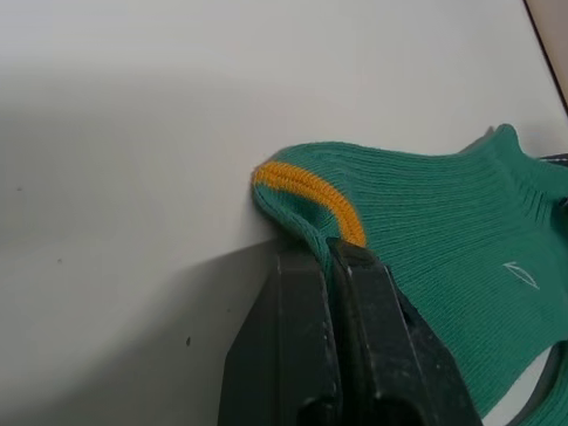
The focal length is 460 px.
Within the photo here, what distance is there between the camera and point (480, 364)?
0.13m

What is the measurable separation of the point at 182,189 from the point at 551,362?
15.9 centimetres

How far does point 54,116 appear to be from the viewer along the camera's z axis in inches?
3.32

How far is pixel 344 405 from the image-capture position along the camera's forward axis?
0.06m

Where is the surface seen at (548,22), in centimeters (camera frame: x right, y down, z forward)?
(21.5, -15.5, 37.2)

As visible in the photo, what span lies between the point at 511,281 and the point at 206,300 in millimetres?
120

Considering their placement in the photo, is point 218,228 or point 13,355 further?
point 218,228

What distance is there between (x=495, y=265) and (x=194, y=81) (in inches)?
4.67

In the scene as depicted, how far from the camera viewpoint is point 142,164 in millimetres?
92

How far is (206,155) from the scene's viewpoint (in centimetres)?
10.4

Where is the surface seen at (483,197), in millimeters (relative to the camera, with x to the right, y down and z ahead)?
(73, -6, 171)

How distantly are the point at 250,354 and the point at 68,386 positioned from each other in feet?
0.11

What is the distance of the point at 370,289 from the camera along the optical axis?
2.84 inches

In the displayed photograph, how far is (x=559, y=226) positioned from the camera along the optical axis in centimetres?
21.4

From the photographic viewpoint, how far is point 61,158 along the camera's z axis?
3.27 inches

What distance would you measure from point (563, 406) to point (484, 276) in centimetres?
5.7

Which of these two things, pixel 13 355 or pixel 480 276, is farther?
pixel 480 276

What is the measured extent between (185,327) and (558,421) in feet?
0.45

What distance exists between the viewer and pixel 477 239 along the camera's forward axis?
0.16 meters

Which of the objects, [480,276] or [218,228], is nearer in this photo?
[218,228]

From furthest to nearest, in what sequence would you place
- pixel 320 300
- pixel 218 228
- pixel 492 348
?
1. pixel 492 348
2. pixel 218 228
3. pixel 320 300

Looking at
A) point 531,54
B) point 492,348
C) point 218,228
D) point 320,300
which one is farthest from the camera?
point 531,54

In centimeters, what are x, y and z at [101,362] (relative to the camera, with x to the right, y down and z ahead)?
(-3.1, 2.5, 7.7)
